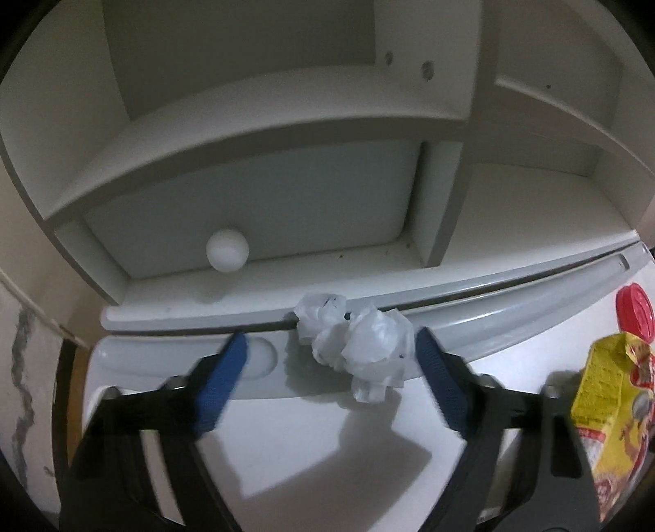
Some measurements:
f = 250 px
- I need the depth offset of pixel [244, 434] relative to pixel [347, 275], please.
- Approximately -56 mm.
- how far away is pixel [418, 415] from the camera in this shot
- Approximately 111 mm.
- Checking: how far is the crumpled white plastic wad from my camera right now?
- Approximately 99 mm.
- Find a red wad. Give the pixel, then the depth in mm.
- Not in frame.
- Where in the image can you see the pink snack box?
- Pink snack box not visible.
